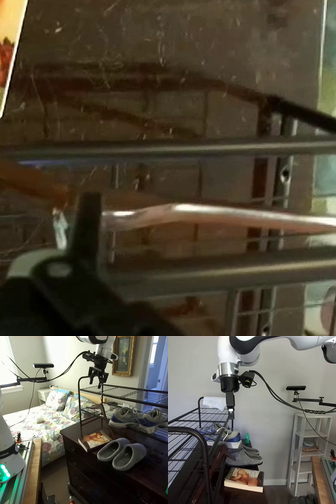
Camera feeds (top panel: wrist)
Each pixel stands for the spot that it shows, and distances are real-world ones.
Operator: need distance the spot at pixel (143, 111) to the spot at pixel (68, 105)
Roughly is fine. Don't use digits.
Robot: three inches
Operator: distance camera the spot at pixel (186, 312)
Roughly is fine. Don't use digits.
Robot: twenty-five inches
Operator: Camera distance of the spot at pixel (58, 57)? Roughly is fine. Don't use digits.
Robot: twenty inches
Operator: So how far away from us is the spot at pixel (56, 38) in this picture? Roughly is fine. Don't use digits.
Robot: twenty inches
Operator: Find the real distance, not the image one, between the spot at pixel (56, 38) and the spot at pixel (83, 180). Roughly is fine. Don't use digits.
Robot: five inches
